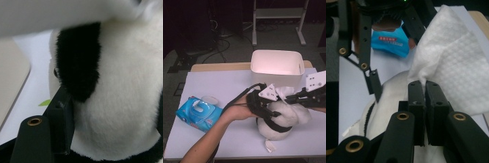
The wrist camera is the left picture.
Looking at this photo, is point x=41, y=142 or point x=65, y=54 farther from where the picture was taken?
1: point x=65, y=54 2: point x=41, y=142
1: point x=65, y=54
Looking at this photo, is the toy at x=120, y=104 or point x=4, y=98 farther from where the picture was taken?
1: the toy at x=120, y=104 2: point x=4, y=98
2: point x=4, y=98
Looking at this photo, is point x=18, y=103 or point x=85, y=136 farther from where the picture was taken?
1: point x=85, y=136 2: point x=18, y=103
2: point x=18, y=103
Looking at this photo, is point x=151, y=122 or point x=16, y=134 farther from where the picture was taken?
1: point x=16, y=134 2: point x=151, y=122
1: point x=16, y=134
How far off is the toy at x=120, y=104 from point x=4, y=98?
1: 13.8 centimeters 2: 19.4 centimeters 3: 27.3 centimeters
3: 27.3 centimeters
